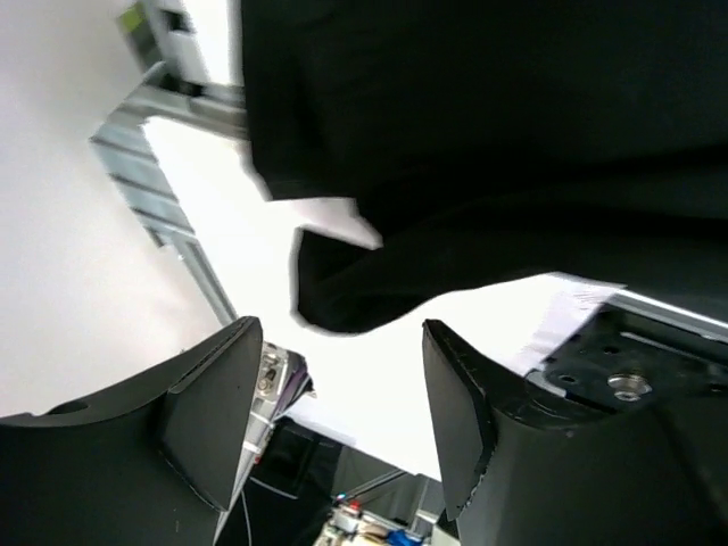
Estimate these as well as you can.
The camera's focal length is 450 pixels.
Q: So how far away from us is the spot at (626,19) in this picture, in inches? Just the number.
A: 3.5
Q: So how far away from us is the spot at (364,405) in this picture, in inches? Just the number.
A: 16.6
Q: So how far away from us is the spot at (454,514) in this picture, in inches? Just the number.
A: 3.9
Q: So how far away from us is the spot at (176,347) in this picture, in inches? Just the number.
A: 13.2
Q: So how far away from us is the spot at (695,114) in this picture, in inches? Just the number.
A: 3.8
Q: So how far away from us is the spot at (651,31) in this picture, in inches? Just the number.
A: 3.5
